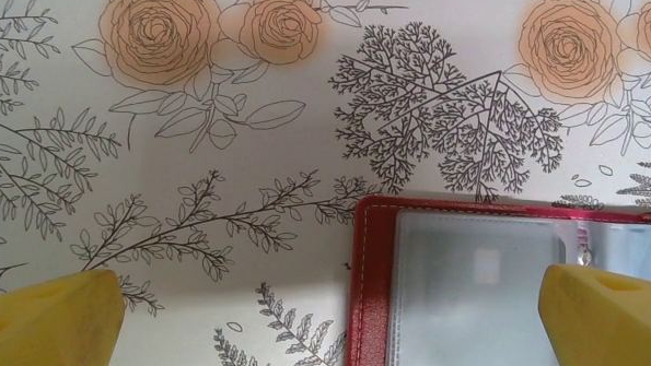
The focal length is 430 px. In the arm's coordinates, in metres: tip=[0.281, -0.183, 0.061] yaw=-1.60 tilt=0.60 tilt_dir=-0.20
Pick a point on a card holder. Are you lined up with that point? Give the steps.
Card holder: pixel (463, 305)
Where the gripper would land if lowered vertically: (315, 254)
Offset right in the picture ≈ 0.049 m
Offset up in the picture ≈ -0.018 m
Picture right, in the arm's axes = (cos(yaw), sin(yaw)) = (cos(-1.60), sin(-1.60)) = (-0.029, -1.000)
Picture up, in the arm's axes = (-sin(yaw), cos(yaw)) = (1.000, -0.029)
Move = offset right * picture right + offset up * picture up = 0.049 * (-0.029, -1.000) + (-0.018) * (1.000, -0.029) = (-0.019, -0.048) m
New position = tip + move = (0.281, -0.183) + (-0.019, -0.048) = (0.262, -0.231) m
Length of the move = sqrt((-0.019)^2 + (-0.048)^2) = 0.052 m
Lined up (within 0.02 m)? 0.052 >= 0.02, so no
